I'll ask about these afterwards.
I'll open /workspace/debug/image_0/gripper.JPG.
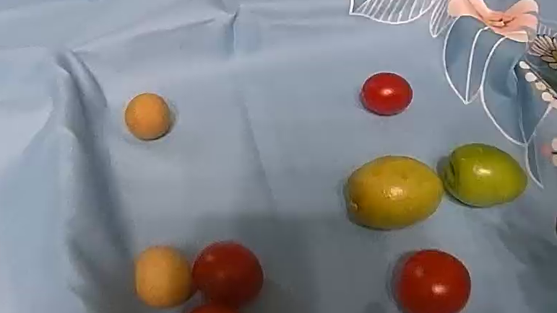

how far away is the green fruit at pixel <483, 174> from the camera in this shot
20.8 cm
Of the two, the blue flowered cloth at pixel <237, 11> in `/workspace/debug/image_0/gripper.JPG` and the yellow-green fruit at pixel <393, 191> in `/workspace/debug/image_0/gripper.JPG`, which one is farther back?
the blue flowered cloth
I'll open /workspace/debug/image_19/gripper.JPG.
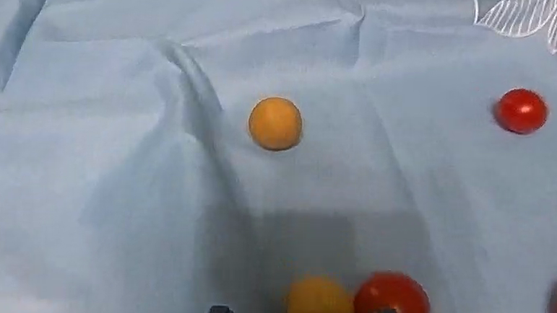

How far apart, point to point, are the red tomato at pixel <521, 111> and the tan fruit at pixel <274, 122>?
13.4 cm
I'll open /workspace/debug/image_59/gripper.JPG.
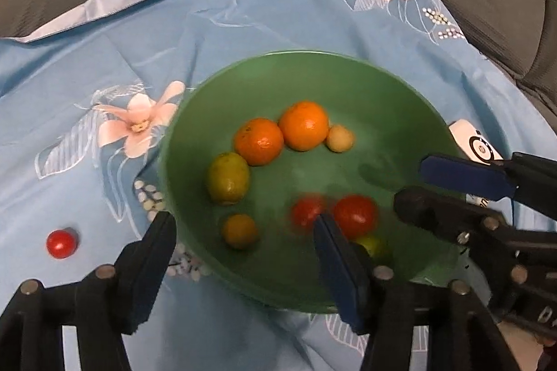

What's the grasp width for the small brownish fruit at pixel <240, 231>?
2.7 cm
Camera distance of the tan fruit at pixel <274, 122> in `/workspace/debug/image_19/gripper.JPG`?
20.5 cm
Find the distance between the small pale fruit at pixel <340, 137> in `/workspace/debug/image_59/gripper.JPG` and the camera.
24.0 cm
